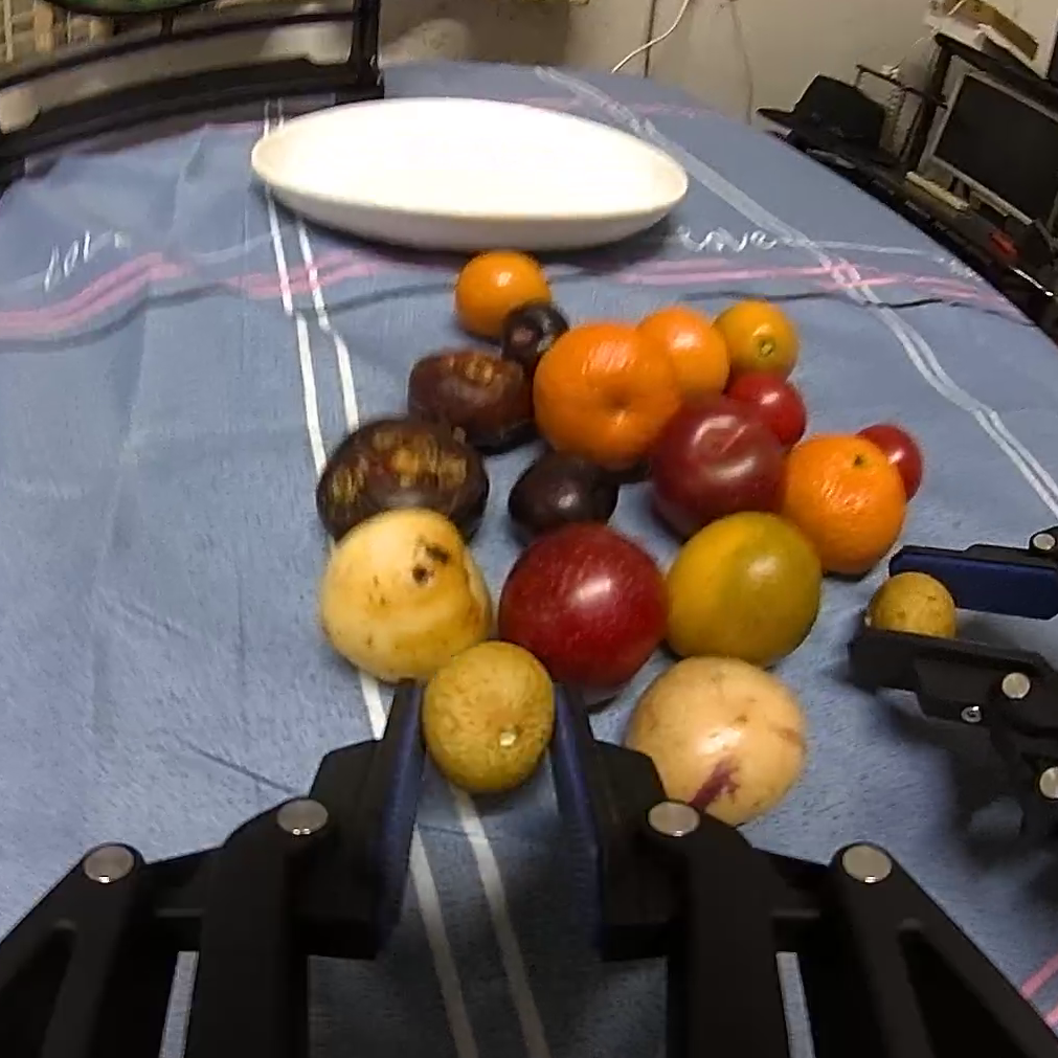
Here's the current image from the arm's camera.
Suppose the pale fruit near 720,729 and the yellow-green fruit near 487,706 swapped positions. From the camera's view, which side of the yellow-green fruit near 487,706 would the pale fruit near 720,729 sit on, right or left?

Left.

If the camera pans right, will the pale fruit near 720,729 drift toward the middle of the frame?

Yes.

